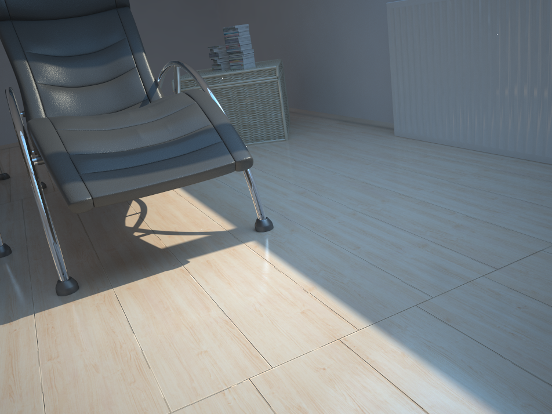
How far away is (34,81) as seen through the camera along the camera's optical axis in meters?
2.62

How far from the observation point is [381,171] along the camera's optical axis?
2600 mm

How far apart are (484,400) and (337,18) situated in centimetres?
320

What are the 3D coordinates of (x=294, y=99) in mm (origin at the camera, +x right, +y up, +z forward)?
(169, 964, 4612)

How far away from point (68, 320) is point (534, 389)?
1286 mm

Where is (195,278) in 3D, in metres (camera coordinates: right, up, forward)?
(-0.27, -0.24, 1.73)

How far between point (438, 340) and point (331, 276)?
17.7 inches

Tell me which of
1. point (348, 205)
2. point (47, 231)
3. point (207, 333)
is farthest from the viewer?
point (348, 205)

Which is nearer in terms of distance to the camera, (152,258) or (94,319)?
(94,319)

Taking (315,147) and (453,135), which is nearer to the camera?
(453,135)

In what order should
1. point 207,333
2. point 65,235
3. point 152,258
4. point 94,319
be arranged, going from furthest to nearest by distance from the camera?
point 65,235
point 152,258
point 94,319
point 207,333

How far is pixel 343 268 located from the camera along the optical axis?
1652 millimetres

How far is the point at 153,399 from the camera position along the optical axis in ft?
3.85

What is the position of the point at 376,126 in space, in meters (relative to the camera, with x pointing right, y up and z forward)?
(0.71, 0.57, 3.63)

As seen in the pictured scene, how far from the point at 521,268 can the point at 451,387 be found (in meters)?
0.58

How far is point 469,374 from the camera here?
1.10 metres

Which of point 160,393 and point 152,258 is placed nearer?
point 160,393

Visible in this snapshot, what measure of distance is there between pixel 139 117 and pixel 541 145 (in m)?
1.79

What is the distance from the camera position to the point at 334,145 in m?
3.26

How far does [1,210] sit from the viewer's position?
291 centimetres

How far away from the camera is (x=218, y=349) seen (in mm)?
1324

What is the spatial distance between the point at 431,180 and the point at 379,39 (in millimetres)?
1398

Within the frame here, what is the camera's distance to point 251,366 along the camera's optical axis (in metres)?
1.24
